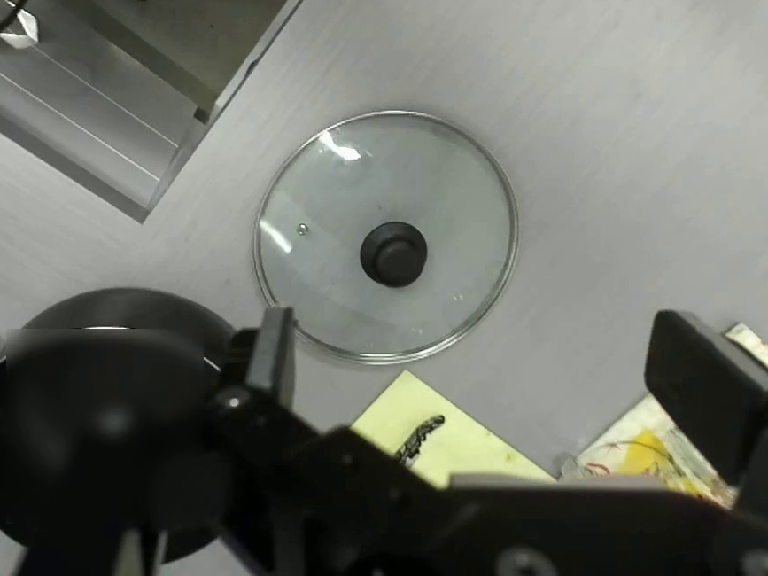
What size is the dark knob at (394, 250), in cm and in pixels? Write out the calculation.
True size ≈ 5.6 cm
Edges: (382, 284), (404, 223)
Size in pixels = √((404 − 382)² + (284 − 223)²) = 65 px
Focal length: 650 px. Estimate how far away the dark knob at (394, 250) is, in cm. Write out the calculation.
Distance from the camera = focal length × true size ÷ size in pixels = 650 × 5.6 ÷ 65 = 56.0 cm
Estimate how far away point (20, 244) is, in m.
0.568
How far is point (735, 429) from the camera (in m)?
0.128
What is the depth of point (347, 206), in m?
0.591
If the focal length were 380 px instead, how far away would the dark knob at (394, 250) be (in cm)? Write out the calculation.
Distance from the camera = focal length × true size ÷ size in pixels = 380 × 5.6 ÷ 65 = 32.7 cm
